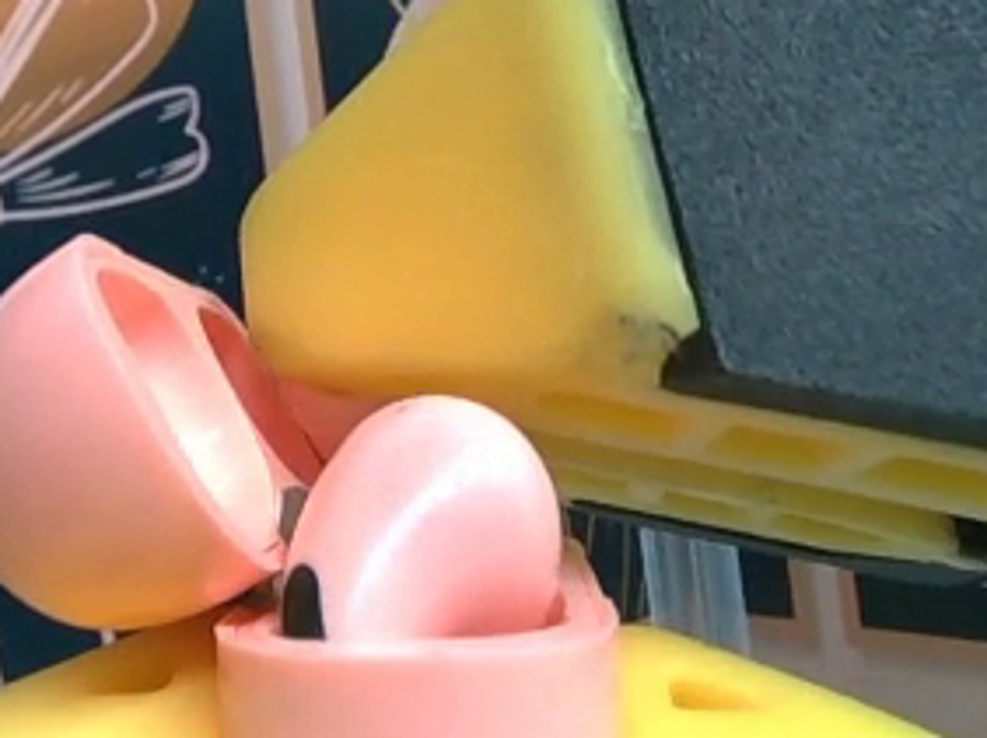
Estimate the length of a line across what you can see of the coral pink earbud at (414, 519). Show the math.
Actual size ≈ 1.5 cm
Edge pixels: (297, 525), (559, 512)
Apparent size = √((559 - 297)² + (525 - 512)²) = 262 px
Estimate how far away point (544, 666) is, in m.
0.065
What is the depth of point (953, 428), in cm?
8.1
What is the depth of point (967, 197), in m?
0.084
